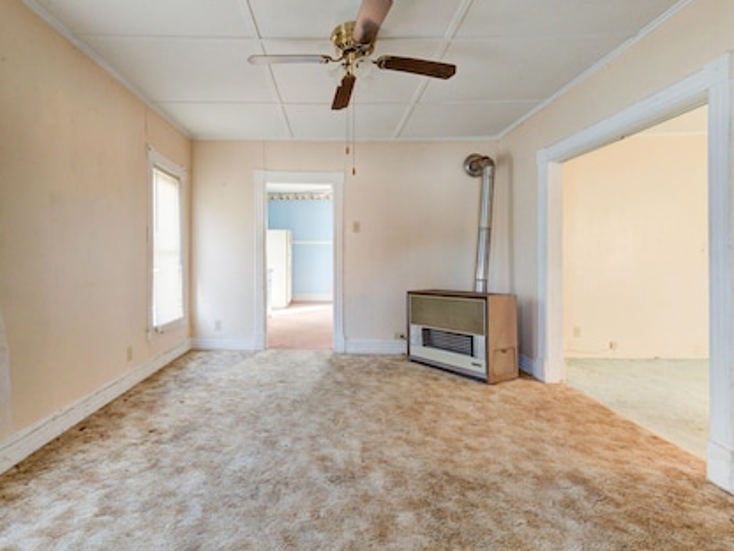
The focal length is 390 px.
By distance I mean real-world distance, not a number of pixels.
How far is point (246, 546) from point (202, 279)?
3391 mm

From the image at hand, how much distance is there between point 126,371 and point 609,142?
13.2ft

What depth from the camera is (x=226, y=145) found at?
4.26m

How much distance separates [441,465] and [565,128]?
2.70 m

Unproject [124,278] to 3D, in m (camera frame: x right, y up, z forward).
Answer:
(-1.97, -0.01, 2.94)

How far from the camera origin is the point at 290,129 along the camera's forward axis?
3.96m

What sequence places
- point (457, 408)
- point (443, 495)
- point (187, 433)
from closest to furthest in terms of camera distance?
point (443, 495), point (187, 433), point (457, 408)

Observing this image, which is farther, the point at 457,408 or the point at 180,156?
the point at 180,156

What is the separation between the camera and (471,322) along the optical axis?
363cm

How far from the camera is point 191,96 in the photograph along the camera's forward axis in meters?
3.04

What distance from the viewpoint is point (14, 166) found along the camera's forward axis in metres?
1.80

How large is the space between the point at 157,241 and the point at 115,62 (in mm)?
1643

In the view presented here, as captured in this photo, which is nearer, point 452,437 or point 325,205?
point 452,437

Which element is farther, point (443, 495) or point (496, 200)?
point (496, 200)

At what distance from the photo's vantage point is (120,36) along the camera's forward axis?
2.15 meters

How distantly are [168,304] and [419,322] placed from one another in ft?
8.51

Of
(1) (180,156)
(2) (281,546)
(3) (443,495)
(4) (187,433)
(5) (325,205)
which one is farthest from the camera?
(5) (325,205)

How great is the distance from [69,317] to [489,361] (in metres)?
3.19

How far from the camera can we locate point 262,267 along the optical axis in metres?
4.36

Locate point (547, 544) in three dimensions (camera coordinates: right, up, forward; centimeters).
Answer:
(66, -99, 158)

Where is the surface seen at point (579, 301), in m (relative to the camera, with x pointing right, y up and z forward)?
(2.19, -0.25, 4.37)

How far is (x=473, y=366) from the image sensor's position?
362 centimetres

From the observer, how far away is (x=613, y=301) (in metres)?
4.39
